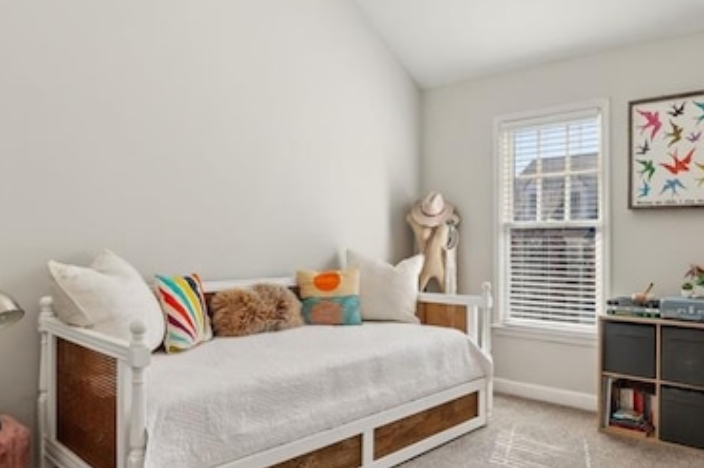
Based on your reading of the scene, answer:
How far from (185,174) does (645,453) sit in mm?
2902

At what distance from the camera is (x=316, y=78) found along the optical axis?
4007 mm

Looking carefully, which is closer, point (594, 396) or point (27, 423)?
point (27, 423)

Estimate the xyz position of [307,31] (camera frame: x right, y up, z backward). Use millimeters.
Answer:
(-264, 1324, -3946)

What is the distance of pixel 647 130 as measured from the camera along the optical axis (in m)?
3.36

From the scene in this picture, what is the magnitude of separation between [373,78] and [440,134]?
67 centimetres

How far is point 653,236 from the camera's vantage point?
11.0ft

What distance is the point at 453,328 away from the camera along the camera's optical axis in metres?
3.59

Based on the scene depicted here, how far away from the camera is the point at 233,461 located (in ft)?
7.55

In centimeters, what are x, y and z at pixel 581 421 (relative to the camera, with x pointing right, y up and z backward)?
(141, -115, -340)

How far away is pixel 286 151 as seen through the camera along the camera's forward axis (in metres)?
3.85

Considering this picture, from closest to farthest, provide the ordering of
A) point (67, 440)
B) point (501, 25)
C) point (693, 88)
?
point (67, 440) → point (693, 88) → point (501, 25)

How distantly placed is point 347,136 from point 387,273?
1.05m

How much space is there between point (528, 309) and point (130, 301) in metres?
2.60

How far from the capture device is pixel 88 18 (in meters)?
3.08

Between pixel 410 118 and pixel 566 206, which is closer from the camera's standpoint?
pixel 566 206

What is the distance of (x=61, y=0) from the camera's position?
2995mm

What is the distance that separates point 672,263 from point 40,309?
3327 millimetres

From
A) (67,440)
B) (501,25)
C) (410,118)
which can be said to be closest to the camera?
(67,440)

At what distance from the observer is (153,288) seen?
3.16 metres

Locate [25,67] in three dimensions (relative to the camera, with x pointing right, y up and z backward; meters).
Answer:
(-1.42, 0.74, -2.90)

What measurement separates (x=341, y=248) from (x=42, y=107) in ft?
6.23

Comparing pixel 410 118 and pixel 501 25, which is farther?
pixel 410 118
